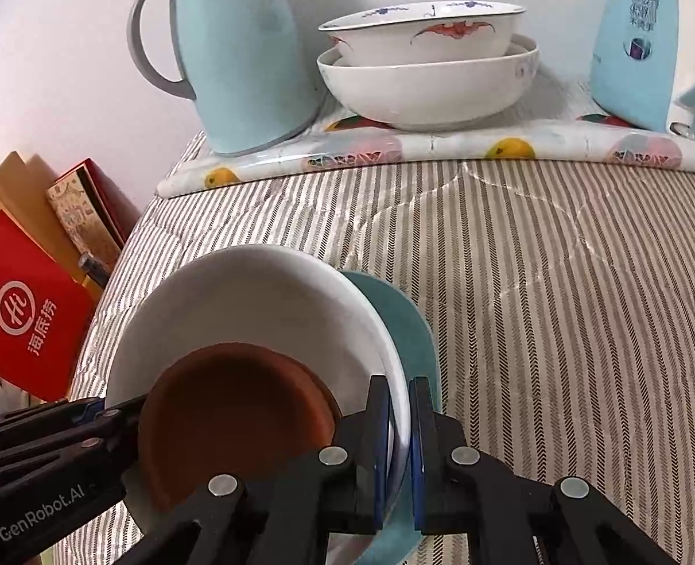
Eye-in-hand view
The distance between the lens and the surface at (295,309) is 141 mm.
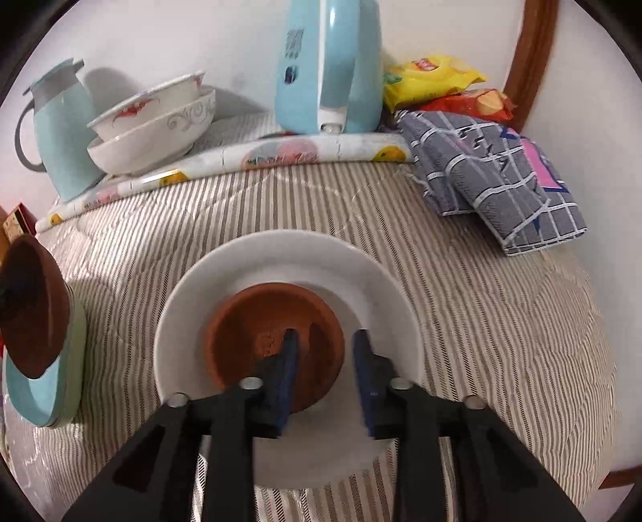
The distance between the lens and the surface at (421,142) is 214 mm.
